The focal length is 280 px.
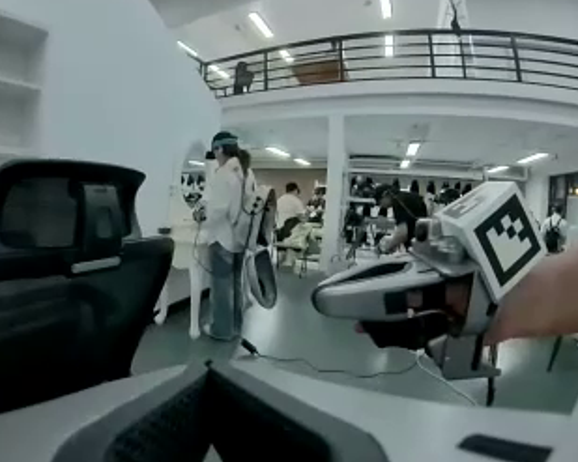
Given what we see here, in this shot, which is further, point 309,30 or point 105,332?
point 309,30

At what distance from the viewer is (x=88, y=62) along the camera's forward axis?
3.880ft

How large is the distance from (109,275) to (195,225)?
1725 mm

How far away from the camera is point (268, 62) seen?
4.814 meters

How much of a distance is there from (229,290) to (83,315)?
178.9cm

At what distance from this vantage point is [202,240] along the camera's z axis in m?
2.039

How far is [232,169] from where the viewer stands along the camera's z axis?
1.896 m

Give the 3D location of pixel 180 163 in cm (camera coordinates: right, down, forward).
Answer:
(-92.1, -59.3, 227.4)

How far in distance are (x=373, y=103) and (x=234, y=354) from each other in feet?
12.558

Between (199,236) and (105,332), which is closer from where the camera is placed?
(105,332)

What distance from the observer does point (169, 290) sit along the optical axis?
227.8cm

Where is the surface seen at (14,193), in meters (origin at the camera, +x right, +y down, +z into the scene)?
(-0.408, -0.055, 0.292)

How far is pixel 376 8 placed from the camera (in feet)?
18.317

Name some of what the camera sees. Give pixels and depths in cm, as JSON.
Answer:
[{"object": "chair", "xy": [40, 294], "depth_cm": 32.6}]

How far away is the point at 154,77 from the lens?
178.5 cm

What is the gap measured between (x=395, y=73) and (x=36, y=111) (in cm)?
486.3

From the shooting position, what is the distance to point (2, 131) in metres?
0.819

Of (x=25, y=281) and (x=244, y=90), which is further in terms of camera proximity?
(x=244, y=90)
